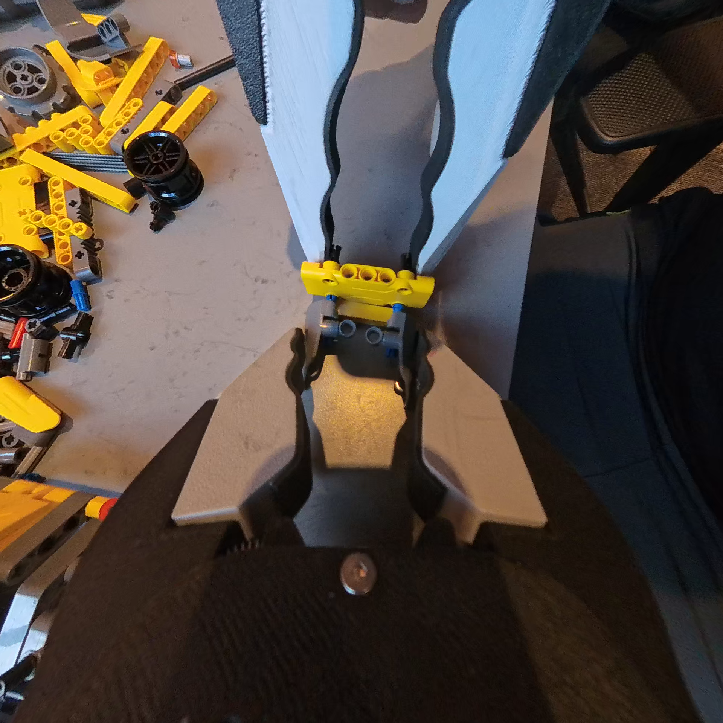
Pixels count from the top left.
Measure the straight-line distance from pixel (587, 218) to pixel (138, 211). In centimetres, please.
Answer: about 38.2 cm
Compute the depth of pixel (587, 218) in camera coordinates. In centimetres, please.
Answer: about 30.5 cm
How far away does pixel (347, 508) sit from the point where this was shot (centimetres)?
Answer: about 13.6 cm
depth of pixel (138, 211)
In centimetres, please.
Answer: about 17.0 cm
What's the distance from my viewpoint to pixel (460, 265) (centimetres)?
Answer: about 16.4 cm
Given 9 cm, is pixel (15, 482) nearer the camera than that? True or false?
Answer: false
